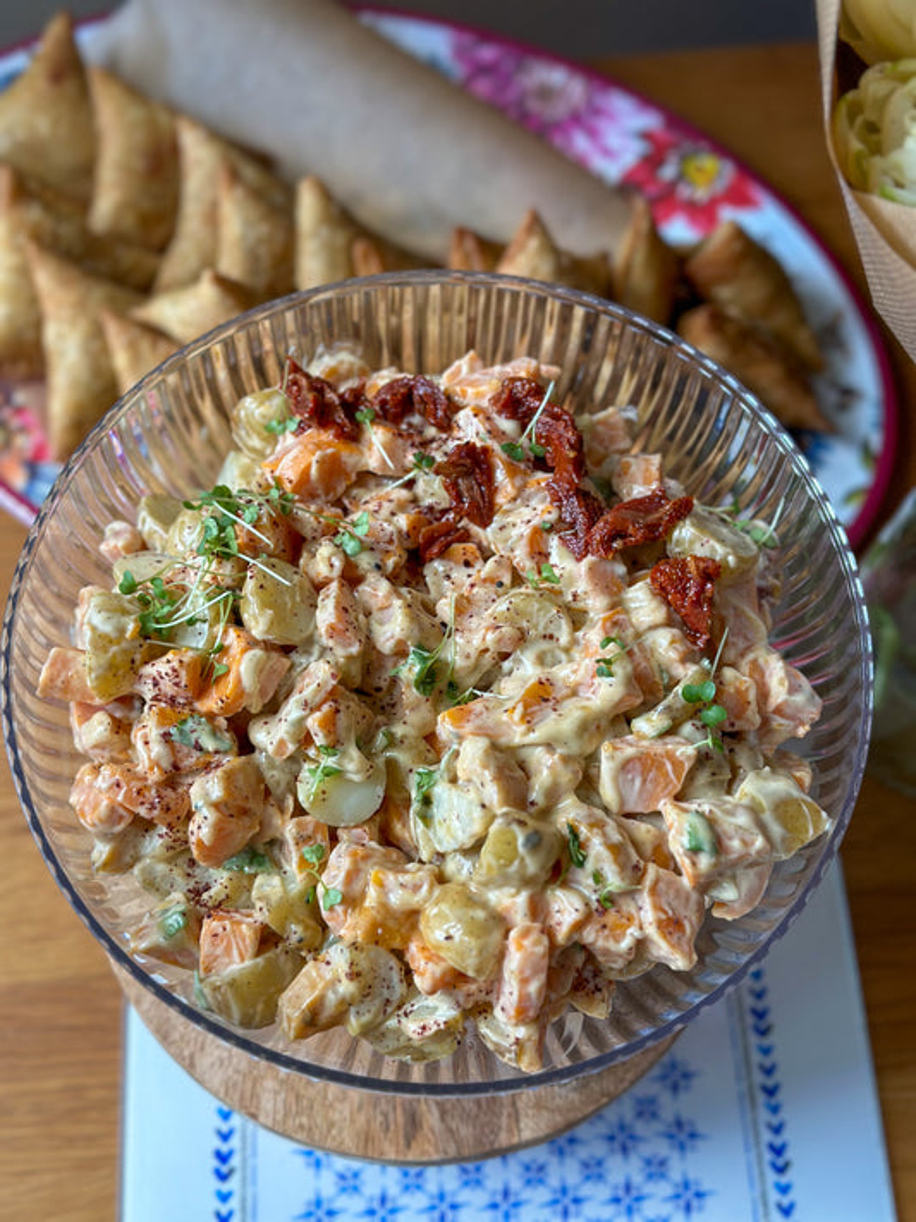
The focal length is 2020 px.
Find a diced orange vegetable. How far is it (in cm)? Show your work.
Pixel: (317, 466)
Edge pixels: (265, 470), (363, 459)
Apparent size = sqrt((363 - 265)^2 + (470 - 459)^2) = 99 px
Physical size ≈ 2.9 cm
Depth = focal length * physical size / apparent size = 2020 * 2.9 / 99 = 59.2 cm
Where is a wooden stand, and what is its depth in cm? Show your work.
Pixel: (378, 1112)
Edge pixels: (162, 1045), (616, 1097)
Apparent size = sqrt((616 - 162)^2 + (1097 - 1045)^2) = 457 px
Physical size ≈ 14.0 cm
Depth = focal length * physical size / apparent size = 2020 * 14.0 / 457 = 61.9 cm
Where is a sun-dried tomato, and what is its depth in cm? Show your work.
Pixel: (638, 521)
Edge pixels: (588, 543), (691, 499)
Apparent size = sqrt((691 - 588)^2 + (543 - 499)^2) = 112 px
Physical size ≈ 3.2 cm
Depth = focal length * physical size / apparent size = 2020 * 3.2 / 112 = 57.7 cm
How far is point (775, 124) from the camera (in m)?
0.873
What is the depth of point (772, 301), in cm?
79.7
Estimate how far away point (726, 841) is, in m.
0.538
